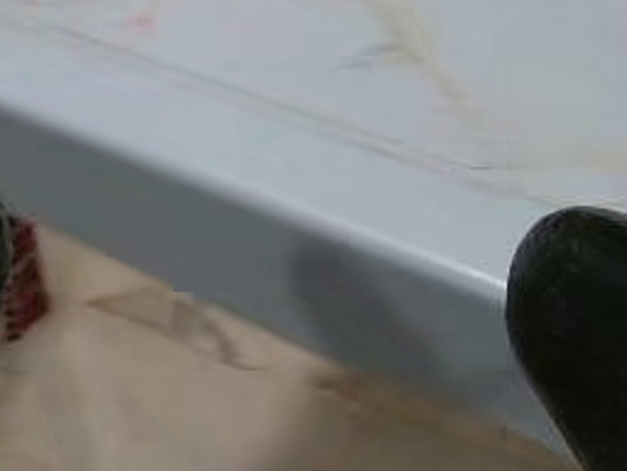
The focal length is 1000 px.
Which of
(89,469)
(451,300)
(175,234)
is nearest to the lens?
(451,300)

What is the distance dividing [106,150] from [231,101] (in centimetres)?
3.4

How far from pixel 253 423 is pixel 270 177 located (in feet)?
2.662

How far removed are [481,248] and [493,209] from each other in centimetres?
1.3

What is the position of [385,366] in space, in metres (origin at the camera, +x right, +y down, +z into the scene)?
(0.016, 0.029, 0.226)

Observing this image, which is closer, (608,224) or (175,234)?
(608,224)

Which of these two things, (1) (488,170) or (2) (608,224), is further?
(1) (488,170)

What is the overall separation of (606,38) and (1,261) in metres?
0.210

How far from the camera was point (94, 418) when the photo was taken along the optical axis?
1.003 metres

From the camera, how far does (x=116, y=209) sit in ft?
0.788

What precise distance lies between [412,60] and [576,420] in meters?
0.174

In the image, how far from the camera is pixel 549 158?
0.232 meters

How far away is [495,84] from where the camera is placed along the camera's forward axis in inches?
9.91

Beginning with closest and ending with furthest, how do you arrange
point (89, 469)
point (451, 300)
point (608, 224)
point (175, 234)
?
point (608, 224), point (451, 300), point (175, 234), point (89, 469)

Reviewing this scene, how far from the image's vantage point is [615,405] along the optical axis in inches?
3.51

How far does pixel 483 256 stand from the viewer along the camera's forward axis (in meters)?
0.208

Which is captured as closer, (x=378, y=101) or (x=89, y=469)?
(x=378, y=101)

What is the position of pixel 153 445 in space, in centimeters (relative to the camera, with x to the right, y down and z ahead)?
(-16.2, 20.9, 98.5)

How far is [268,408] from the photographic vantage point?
40.12 inches

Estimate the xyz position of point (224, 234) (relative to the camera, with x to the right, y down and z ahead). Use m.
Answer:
(-0.021, 0.000, 0.227)

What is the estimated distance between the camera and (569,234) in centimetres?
10.0

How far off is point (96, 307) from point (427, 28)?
0.887 metres

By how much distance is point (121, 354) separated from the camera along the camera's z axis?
3.475 ft
